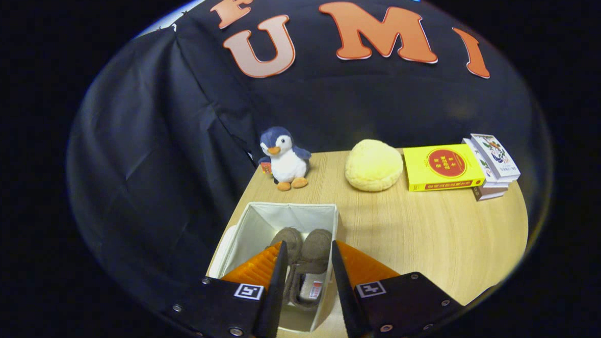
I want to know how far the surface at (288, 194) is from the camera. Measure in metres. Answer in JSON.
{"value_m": 0.585}
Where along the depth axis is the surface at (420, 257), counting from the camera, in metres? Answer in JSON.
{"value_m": 0.271}
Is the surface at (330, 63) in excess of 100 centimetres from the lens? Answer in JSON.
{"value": false}
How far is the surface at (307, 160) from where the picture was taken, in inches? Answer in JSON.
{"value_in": 23.4}
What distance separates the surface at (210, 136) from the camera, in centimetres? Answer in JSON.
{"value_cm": 83.3}
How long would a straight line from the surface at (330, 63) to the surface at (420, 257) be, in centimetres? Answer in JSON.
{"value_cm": 74.8}
